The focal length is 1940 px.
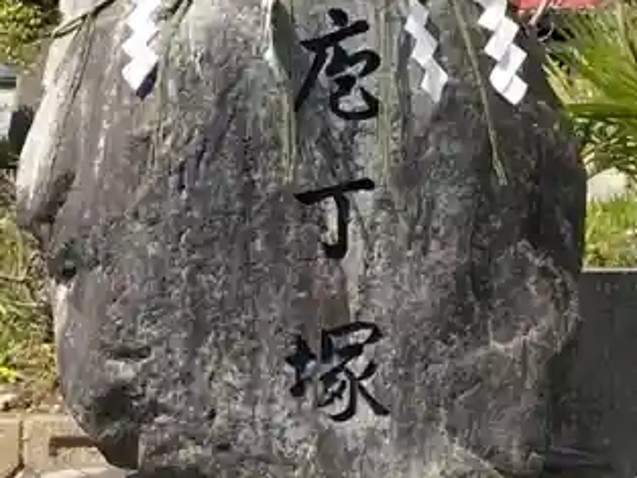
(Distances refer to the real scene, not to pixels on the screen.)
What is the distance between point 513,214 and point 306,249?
1.79 ft

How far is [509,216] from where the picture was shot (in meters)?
4.95

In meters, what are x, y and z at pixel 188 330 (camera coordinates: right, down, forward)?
(-0.32, 0.23, 4.83)

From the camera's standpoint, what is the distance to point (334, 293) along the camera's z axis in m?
4.87

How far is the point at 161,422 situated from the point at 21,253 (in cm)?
365

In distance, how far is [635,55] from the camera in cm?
759

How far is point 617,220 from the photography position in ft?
28.4

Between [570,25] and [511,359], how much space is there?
13.9 feet

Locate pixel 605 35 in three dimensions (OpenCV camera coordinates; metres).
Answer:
(1.17, -0.83, 7.86)

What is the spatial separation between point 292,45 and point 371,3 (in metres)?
0.23

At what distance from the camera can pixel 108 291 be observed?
191 inches

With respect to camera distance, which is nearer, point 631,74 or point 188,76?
point 188,76

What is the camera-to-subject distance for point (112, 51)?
4903 mm

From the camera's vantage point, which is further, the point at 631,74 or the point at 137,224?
the point at 631,74

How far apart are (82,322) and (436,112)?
3.40 feet

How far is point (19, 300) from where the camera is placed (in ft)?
26.8

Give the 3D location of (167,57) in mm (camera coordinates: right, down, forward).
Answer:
(-374, -451, 4829)

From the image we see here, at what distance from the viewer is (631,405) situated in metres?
6.83

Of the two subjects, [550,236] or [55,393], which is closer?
[550,236]

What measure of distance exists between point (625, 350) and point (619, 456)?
1.22ft

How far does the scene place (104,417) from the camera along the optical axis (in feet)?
16.0
